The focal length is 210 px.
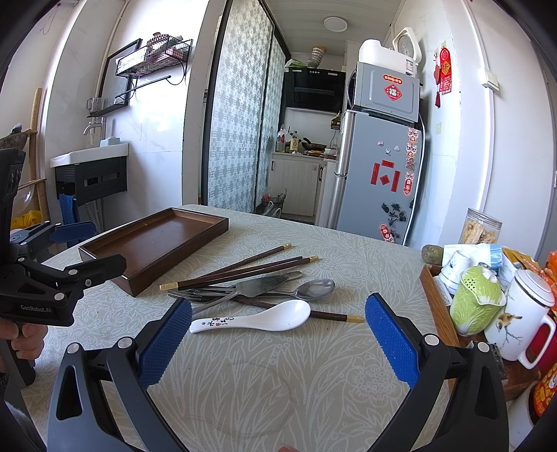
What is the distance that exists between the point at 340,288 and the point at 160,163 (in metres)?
0.908

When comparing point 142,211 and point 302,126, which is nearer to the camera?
point 142,211

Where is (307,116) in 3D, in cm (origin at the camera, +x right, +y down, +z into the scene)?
(37.8, -149.4, 238.6)

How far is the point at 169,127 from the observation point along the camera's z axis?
0.754m

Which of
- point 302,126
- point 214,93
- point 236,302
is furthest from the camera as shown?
point 302,126

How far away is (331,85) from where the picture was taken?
200.8 centimetres

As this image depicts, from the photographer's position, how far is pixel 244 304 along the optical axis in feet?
0.842

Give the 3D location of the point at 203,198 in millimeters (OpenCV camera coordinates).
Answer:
(-411, -199, 1126)

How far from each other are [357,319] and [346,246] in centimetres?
23.9

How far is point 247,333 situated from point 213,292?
0.231 ft

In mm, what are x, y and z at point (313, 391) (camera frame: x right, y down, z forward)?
(31, 138, 149)

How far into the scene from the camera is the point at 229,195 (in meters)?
1.461

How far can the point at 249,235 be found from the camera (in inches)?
18.21

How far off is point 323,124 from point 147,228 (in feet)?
8.328

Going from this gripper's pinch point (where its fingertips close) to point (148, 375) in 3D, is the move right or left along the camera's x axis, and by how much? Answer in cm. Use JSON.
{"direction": "left", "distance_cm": 5.0}

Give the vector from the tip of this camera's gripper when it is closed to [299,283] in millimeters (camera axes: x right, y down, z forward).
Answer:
(31, 36, 180)

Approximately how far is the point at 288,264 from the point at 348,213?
2.321 feet

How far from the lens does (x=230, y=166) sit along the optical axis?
4.522ft

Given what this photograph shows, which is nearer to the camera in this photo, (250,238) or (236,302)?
(236,302)

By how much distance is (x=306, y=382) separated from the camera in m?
0.159

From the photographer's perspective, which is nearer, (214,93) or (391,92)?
(391,92)

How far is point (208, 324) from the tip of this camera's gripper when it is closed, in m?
0.119

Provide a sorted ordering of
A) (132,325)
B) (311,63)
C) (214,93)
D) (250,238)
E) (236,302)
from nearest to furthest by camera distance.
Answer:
(132,325) → (236,302) → (250,238) → (214,93) → (311,63)

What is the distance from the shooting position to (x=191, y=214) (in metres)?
0.483

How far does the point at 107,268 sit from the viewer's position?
0.389 feet

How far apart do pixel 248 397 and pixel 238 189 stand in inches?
61.37

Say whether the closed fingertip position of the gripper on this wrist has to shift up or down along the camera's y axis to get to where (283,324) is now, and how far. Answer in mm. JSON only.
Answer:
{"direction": "down", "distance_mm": 60}
